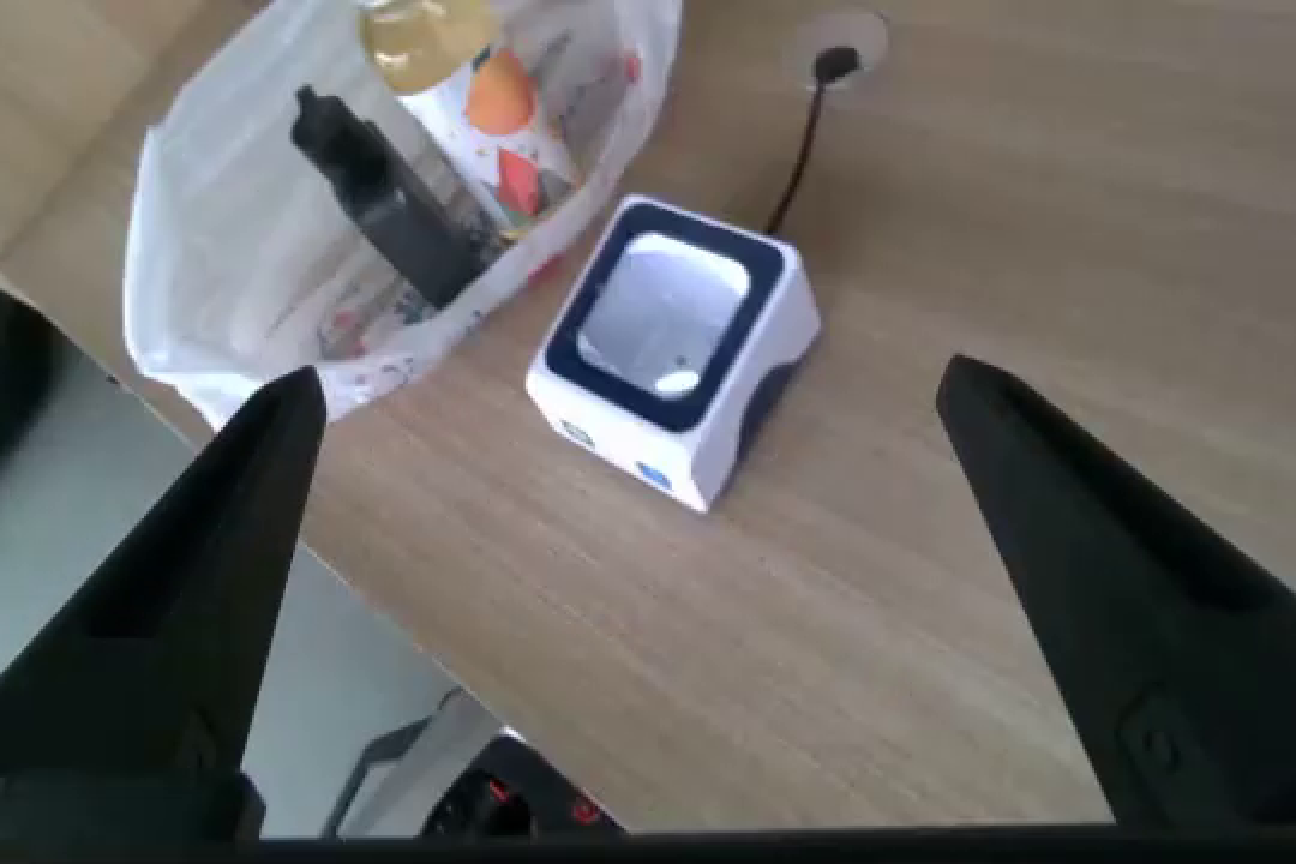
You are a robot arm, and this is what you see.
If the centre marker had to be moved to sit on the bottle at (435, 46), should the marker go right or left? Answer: Left
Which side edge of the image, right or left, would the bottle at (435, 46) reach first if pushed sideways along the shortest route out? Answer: Left
